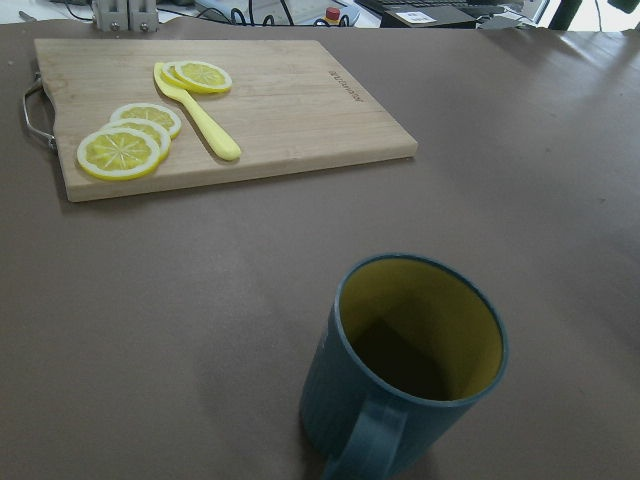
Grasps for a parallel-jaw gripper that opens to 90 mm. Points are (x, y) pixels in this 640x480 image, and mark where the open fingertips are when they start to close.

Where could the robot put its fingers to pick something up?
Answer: [[150, 76], [240, 86]]

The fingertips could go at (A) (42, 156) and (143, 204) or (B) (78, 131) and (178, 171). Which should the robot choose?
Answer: B

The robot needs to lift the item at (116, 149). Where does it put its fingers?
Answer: [[81, 135], [174, 168]]

